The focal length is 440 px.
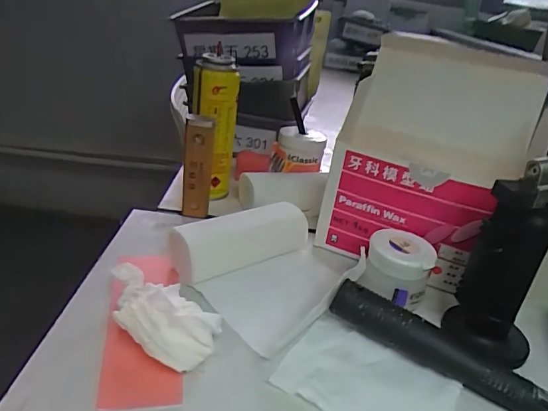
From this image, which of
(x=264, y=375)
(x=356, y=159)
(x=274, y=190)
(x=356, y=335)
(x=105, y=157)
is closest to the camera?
(x=264, y=375)

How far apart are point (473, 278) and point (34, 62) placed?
37.79 inches

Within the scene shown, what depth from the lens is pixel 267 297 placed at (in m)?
0.338

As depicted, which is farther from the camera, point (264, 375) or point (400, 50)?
point (400, 50)

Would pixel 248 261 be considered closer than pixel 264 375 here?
No

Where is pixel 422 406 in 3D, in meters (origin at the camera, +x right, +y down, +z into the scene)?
(0.091, 0.123, 0.268)

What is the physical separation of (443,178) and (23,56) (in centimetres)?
96.7

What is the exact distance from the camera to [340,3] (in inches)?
32.83

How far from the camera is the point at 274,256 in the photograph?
14.92 inches

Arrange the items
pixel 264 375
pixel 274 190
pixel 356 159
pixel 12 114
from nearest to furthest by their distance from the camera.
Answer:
pixel 264 375
pixel 356 159
pixel 274 190
pixel 12 114

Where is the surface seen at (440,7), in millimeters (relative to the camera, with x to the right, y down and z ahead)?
(387, -462, 1027)

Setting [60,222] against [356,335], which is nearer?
[356,335]

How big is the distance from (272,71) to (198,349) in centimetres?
30.5

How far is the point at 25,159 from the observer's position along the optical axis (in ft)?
4.513

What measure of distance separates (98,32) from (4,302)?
4.151ft

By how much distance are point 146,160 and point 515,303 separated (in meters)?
1.231

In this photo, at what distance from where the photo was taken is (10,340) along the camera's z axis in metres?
1.578

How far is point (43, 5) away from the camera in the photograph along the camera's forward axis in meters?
0.808

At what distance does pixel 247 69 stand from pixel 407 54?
17.1cm

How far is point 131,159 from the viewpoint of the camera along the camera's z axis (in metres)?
1.369

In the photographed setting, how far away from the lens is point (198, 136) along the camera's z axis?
1.238 feet

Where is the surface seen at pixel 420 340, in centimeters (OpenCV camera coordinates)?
(9.5, 8.8, 28.5)

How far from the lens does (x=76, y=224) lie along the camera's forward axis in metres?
1.520
